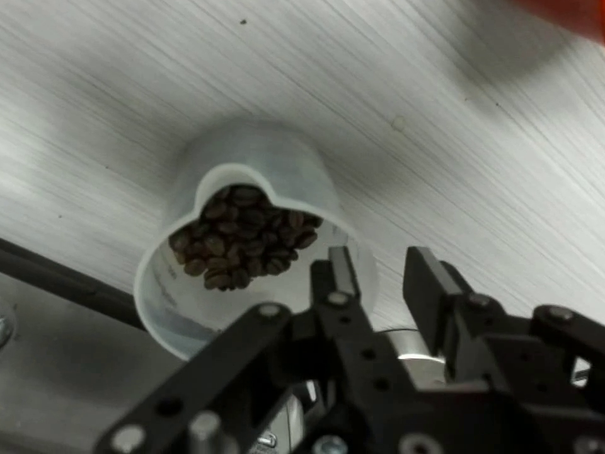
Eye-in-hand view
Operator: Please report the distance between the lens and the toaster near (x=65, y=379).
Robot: The toaster near (x=65, y=379) sits about 19.9 cm away.
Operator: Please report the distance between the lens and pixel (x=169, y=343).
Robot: Pixel (x=169, y=343) sits about 16.6 cm away.
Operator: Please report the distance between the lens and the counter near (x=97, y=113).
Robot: The counter near (x=97, y=113) sits about 19.9 cm away.
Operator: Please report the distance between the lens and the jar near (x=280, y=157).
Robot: The jar near (x=280, y=157) sits about 16.4 cm away.
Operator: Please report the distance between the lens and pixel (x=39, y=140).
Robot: Pixel (x=39, y=140) sits about 20.3 cm away.
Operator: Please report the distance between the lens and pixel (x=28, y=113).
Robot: Pixel (x=28, y=113) sits about 19.5 cm away.
